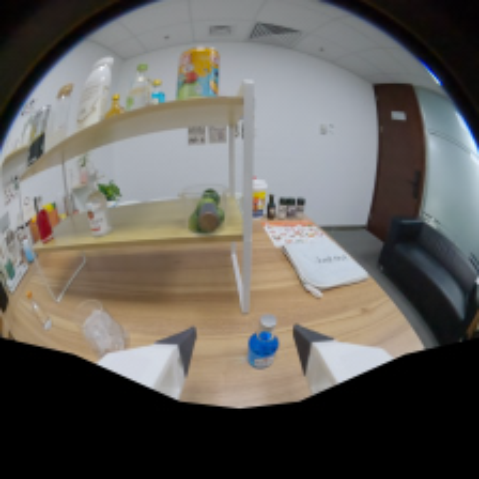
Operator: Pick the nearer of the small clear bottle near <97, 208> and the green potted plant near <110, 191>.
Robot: The small clear bottle.
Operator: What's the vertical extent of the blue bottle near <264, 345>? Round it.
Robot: ~10 centimetres.
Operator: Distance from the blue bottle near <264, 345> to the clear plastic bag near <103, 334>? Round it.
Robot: ~23 centimetres.
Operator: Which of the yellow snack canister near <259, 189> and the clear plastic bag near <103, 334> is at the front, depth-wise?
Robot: The clear plastic bag.
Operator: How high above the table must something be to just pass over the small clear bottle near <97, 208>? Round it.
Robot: ~24 centimetres.
